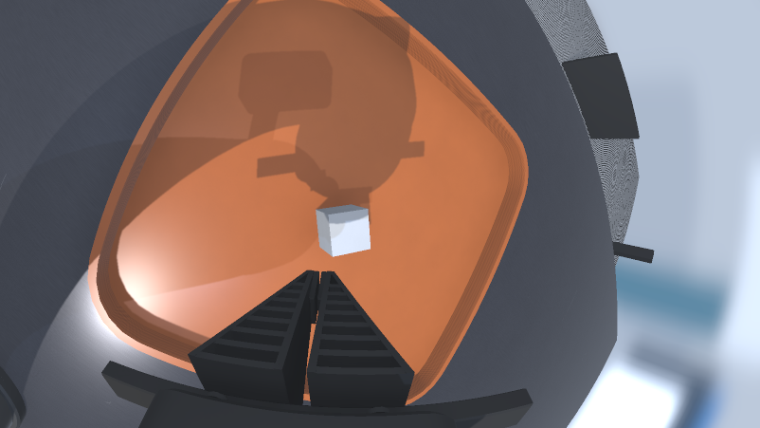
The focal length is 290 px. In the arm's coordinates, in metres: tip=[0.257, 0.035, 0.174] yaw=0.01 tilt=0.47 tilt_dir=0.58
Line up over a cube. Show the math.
Cube: pixel (343, 230)
Where the gripper would land: (278, 234)
Error right in the picture ≈ 0.038 m
Error up in the picture ≈ 0.008 m
Picture right, in the arm's axes = (cos(yaw), sin(yaw)) = (cos(0.01), sin(0.01)) = (1.000, 0.010)
Picture up, in the arm's axes = (-sin(yaw), cos(yaw)) = (-0.010, 1.000)
Move = error right * picture right + error up * picture up = 0.038 * (1.000, 0.010) + 0.008 * (-0.010, 1.000) = (0.038, 0.008) m
New position = tip + move = (0.257, 0.035) + (0.038, 0.008) = (0.295, 0.043) m
Length of the move = sqrt(0.038^2 + 0.008^2) = 0.039 m
Lined up to begin with (within 0.02 m)? 0.039 >= 0.02, so no
